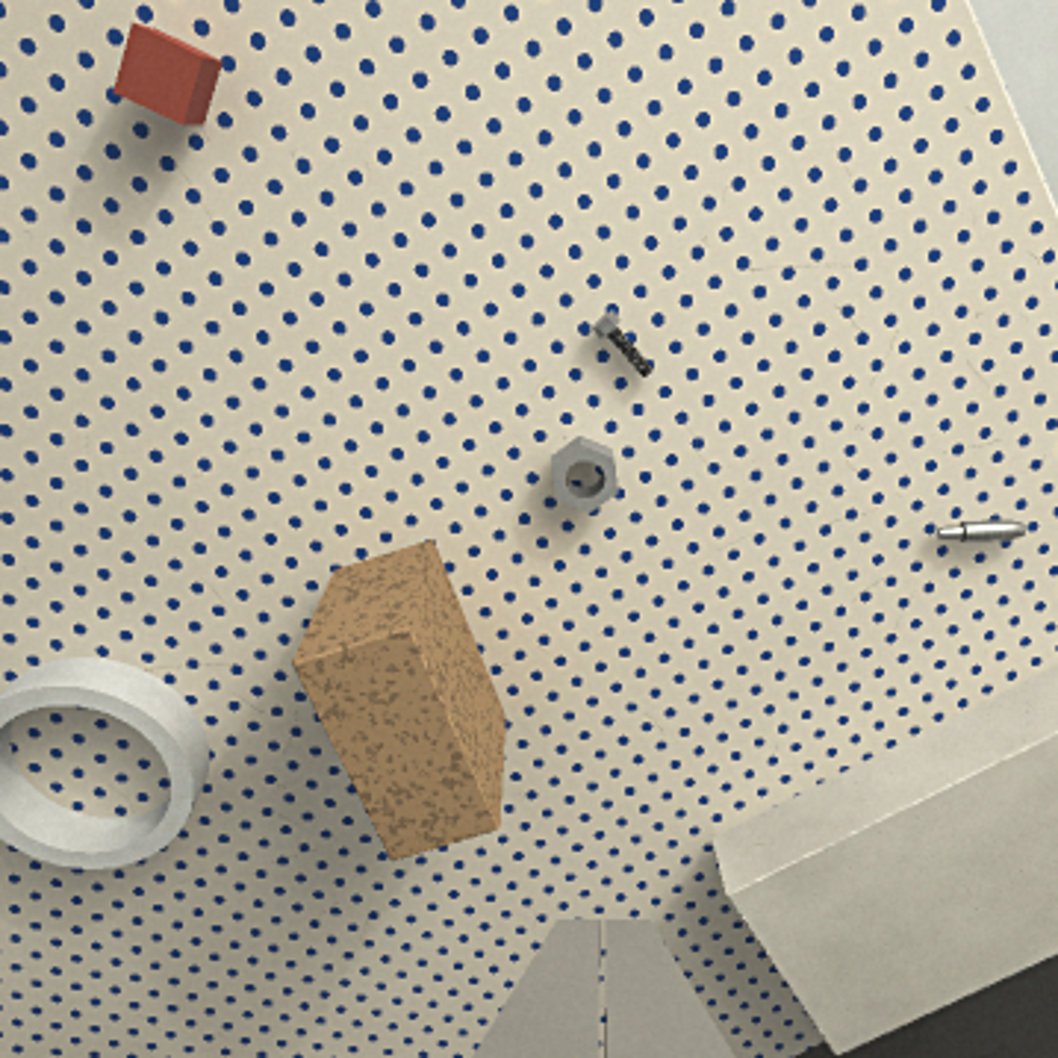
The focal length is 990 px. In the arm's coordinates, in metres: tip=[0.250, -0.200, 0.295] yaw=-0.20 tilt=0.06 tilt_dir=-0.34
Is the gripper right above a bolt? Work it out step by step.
Bolt: at (623, 343)
Going straight down, the gripper lands at: (556, 359)
Error right in the picture ≈ 0.026 m
Error up in the picture ≈ 0.007 m
Picture right, in the arm's axes = (cos(yaw), sin(yaw)) = (cos(-0.20), sin(-0.20)) = (0.980, -0.199)
Picture up, in the arm's axes = (-sin(yaw), cos(yaw)) = (0.199, 0.980)
Move = error right · picture right + error up · picture up = 0.026 · (0.980, -0.199) + 0.007 · (0.199, 0.980) = (0.027, 0.002) m
Target = tip + move = (0.250, -0.200) + (0.027, 0.002) = (0.277, -0.198) m
Distance to move = √(0.027² + 0.002²) = 0.027 m
Lined up (within 0.02 m)? 0.027 ≥ 0.02, so no
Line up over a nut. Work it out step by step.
Nut: at (584, 493)
Going straight down, the gripper lands at: (556, 359)
Error right in the picture ≈ 0.011 m
Error up in the picture ≈ -0.055 m
Picture right, in the arm's axes = (cos(yaw), sin(yaw)) = (cos(-0.20), sin(-0.20)) = (0.980, -0.199)
Picture up, in the arm's axes = (-sin(yaw), cos(yaw)) = (0.199, 0.980)
Move = error right · picture right + error up · picture up = 0.011 · (0.980, -0.199) + (-0.055) · (0.199, 0.980) = (0.000, -0.056) m
Target = tip + move = (0.250, -0.200) + (0.000, -0.056) = (0.250, -0.256) m
Distance to move = √(0.000² + (-0.056)²) = 0.056 m
Already lined up (within 0.02 m)? 0.056 ≥ 0.02, so no
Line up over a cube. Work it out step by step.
Cube: at (166, 75)
Going straight down, the gripper lands at: (556, 359)
Error right in the picture ≈ -0.126 m
Error up in the picture ≈ 0.099 m
Picture right, in the arm's axes = (cos(yaw), sin(yaw)) = (cos(-0.20), sin(-0.20)) = (0.980, -0.199)
Picture up, in the arm's axes = (-sin(yaw), cos(yaw)) = (0.199, 0.980)
Move = error right · picture right + error up · picture up = -0.126 · (0.980, -0.199) + 0.099 · (0.199, 0.980) = (-0.104, 0.122) m
Target = tip + move = (0.250, -0.200) + (-0.104, 0.122) = (0.146, -0.078) m
Distance to move = √((-0.104)² + 0.122²) = 0.160 m
Already lined up (within 0.02 m)? 0.160 ≥ 0.02, so no
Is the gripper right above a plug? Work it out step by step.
Plug: at (982, 531)
Going straight down, the gripper lands at: (556, 359)
Error right in the picture ≈ 0.185 m
Error up in the picture ≈ -0.075 m
Picture right, in the arm's axes = (cos(yaw), sin(yaw)) = (cos(-0.20), sin(-0.20)) = (0.980, -0.199)
Picture up, in the arm's axes = (-sin(yaw), cos(yaw)) = (0.199, 0.980)
Move = error right · picture right + error up · picture up = 0.185 · (0.980, -0.199) + (-0.075) · (0.199, 0.980) = (0.166, -0.110) m
Target = tip + move = (0.250, -0.200) + (0.166, -0.110) = (0.416, -0.310) m
Distance to move = √(0.166² + (-0.110)²) = 0.199 m
Lined up (within 0.02 m)? 0.199 ≥ 0.02, so no
